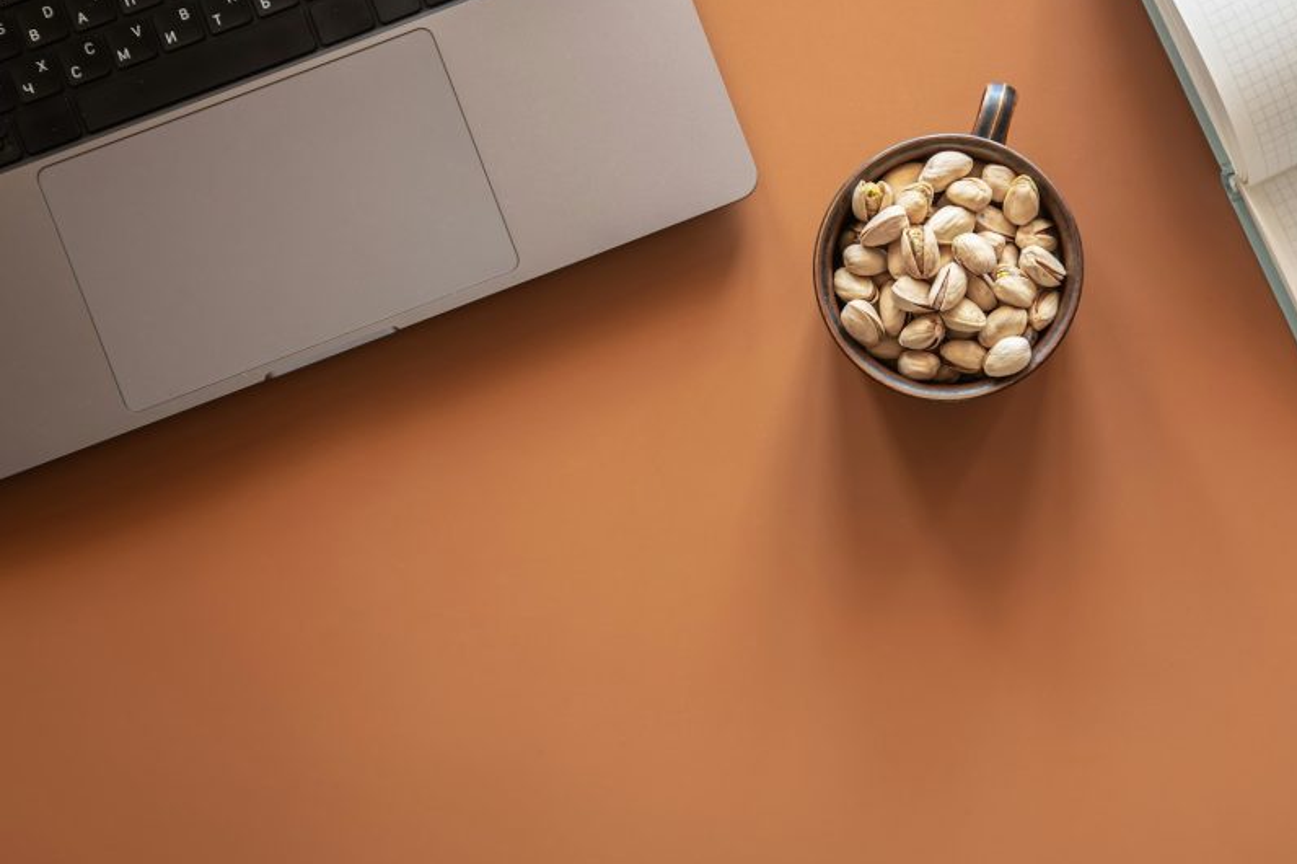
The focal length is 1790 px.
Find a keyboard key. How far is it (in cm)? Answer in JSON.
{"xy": [196, 70], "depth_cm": 65.5}
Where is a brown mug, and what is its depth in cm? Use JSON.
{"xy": [981, 152], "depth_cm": 64.5}
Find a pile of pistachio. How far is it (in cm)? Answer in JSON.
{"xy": [949, 269], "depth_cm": 62.8}
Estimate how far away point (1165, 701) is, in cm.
69.5
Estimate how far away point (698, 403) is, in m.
0.700
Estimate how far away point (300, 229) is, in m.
0.666
